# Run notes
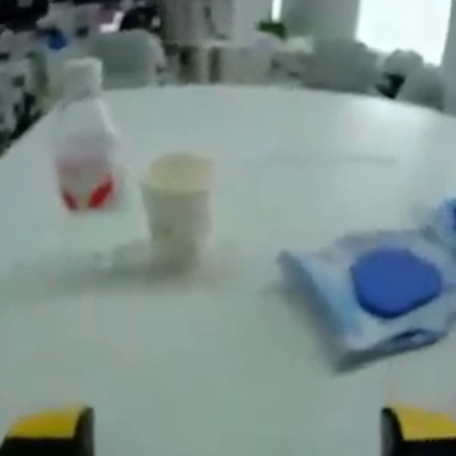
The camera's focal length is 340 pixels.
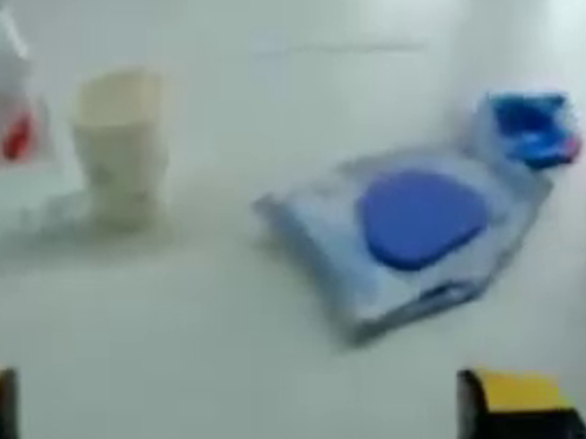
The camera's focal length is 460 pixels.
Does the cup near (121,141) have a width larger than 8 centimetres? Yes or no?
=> No
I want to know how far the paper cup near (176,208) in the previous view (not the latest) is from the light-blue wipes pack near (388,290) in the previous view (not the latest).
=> 18.8 centimetres
